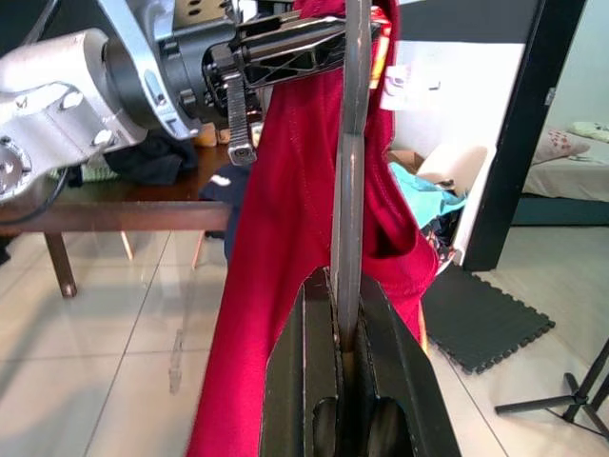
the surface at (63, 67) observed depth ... 7.5 inches
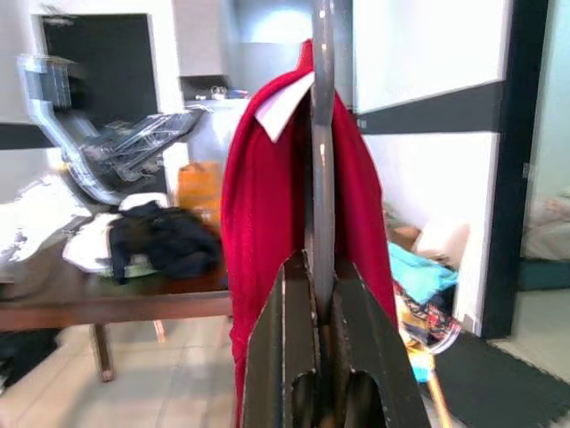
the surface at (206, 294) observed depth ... 32.4 inches
